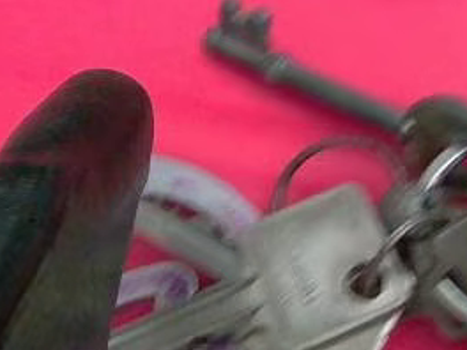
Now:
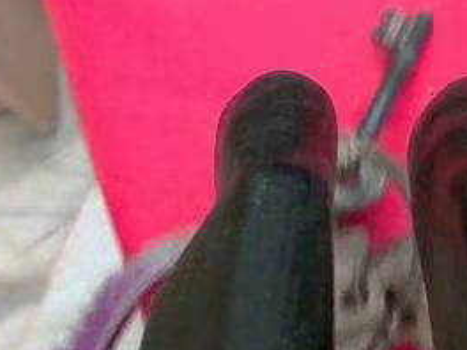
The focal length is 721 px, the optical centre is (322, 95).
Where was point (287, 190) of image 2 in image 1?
on the gripper
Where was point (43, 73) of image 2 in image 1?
out of view
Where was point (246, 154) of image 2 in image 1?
on the gripper
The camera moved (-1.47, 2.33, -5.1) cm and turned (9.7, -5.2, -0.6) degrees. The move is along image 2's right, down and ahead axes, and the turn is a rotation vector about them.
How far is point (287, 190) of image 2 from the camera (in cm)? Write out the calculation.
Match in image 1: it moves with the camera, so can't triangulate
Depth ~ 7.4 cm
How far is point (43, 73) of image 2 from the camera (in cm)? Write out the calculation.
Match in image 1: out of view, so can't triangulate
Depth ~ 81.1 cm
